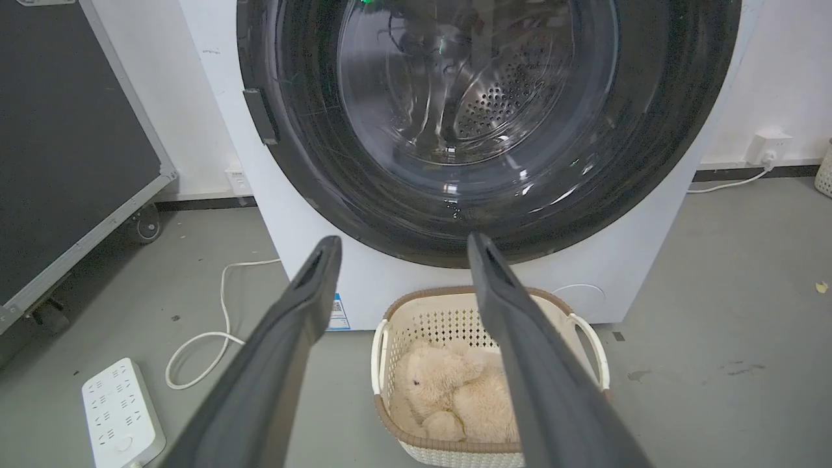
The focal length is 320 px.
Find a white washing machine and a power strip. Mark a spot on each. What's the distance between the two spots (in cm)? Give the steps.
White washing machine: pixel (437, 119), depth ≈ 41.3 cm
Power strip: pixel (128, 441), depth ≈ 49.2 cm
Offset across the image ≈ 70.0 cm
Depth offset = 49.2 - 41.3 = 7.9 cm
Total distance = √(offset across the image² + depth offset²) = √(70.0² + 7.9²) = 70.4 cm
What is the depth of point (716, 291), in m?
0.65
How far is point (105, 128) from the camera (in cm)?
82.3
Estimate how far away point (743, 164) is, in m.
0.94
